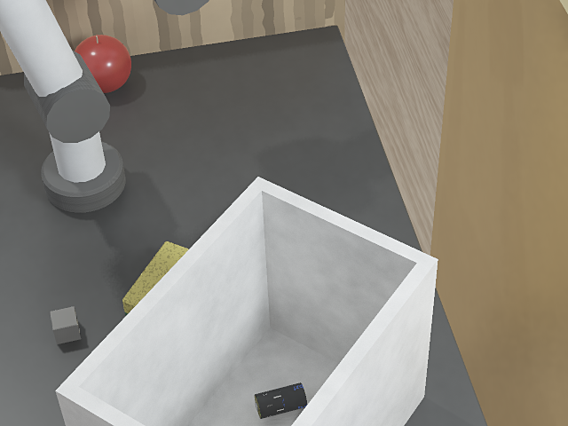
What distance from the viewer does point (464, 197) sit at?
1.84 metres

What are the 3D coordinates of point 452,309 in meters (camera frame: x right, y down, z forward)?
(0.286, 0.164, 2.033)

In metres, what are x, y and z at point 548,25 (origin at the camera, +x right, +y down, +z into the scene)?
(0.301, -0.213, 1.360)

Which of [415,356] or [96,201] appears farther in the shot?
[96,201]

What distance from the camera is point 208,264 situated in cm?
112.6

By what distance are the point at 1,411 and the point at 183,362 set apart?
0.23 meters

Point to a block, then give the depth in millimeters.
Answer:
(65, 325), 1299 millimeters

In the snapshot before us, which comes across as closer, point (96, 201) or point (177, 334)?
point (177, 334)

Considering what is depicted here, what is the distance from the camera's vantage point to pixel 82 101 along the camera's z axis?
133.7 cm

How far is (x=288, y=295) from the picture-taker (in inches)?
49.35

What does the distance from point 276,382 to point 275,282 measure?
0.11m

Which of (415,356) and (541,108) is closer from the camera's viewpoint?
(415,356)

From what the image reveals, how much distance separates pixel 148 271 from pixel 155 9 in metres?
0.43

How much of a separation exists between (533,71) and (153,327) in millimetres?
611

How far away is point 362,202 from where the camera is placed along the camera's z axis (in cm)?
144.8

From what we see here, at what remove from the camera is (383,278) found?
1.14m

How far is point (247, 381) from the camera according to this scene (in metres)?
1.27

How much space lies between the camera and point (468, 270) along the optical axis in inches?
74.31
